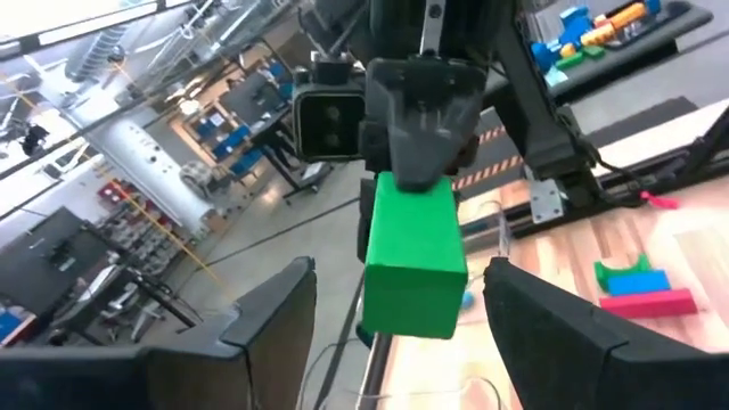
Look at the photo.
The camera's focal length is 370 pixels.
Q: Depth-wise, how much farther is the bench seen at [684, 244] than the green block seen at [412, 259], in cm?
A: 36.3 centimeters.
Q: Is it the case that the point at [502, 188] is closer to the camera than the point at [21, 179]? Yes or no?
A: Yes.
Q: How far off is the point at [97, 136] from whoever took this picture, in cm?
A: Looks like 471.3 centimeters.
